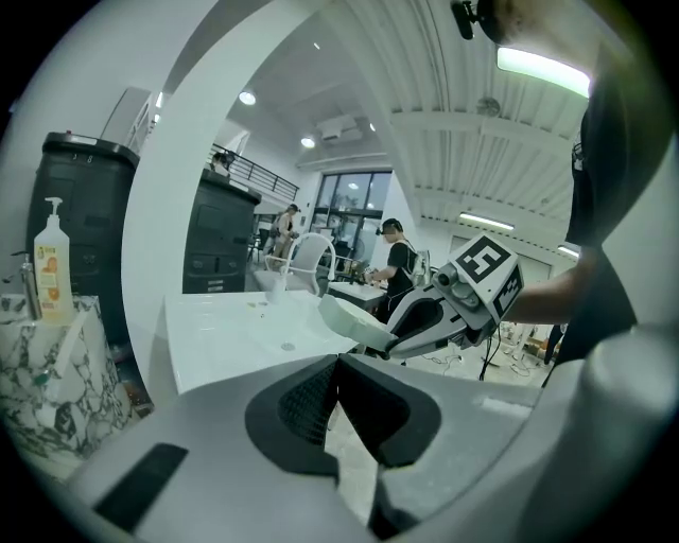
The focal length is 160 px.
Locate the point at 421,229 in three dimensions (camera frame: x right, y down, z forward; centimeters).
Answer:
(248.9, -127.2, 448.1)

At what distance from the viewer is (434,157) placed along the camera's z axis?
193.0cm

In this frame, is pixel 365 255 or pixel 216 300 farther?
pixel 365 255

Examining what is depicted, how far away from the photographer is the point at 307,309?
2.475ft

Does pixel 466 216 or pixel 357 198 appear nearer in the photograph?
pixel 466 216

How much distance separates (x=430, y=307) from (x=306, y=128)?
682.7 centimetres

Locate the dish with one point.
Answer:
[354,321]

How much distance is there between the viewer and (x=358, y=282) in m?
1.847

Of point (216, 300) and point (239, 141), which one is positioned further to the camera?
point (239, 141)

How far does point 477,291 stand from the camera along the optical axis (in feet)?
0.459

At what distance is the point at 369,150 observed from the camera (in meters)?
4.698

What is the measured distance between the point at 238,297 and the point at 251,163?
6502mm

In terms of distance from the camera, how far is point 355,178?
235.86 inches

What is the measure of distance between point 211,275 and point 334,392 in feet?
3.204

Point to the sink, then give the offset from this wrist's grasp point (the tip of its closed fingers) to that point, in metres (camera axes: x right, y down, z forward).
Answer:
[223, 328], offset (-0.362, 0.120, 0.299)

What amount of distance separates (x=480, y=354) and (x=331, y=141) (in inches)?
293.46

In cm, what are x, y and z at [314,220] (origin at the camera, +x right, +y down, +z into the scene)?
(-112.8, -229.9, 692.3)

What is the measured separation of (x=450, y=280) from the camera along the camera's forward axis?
0.591ft

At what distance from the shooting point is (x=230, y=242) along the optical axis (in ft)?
2.733
